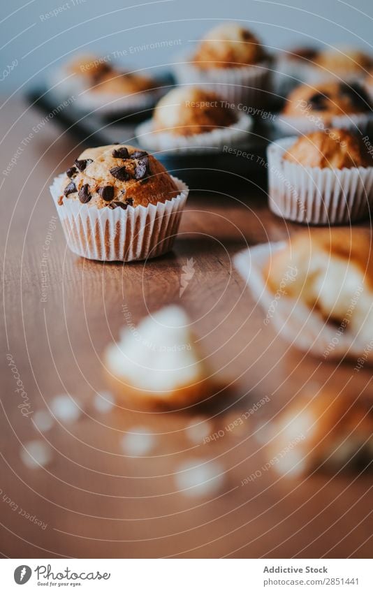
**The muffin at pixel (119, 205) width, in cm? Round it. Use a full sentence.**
For the muffin at pixel (119, 205), the width is 7 centimeters.

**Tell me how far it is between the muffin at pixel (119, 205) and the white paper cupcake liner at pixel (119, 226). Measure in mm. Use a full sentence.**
Going straight from the muffin at pixel (119, 205) to the white paper cupcake liner at pixel (119, 226) covers 11 millimeters.

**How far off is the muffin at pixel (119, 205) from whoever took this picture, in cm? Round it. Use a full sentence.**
From the lens, the muffin at pixel (119, 205) is about 45 centimeters away.

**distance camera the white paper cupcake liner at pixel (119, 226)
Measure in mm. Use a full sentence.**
The white paper cupcake liner at pixel (119, 226) appears at a camera distance of 456 millimeters.

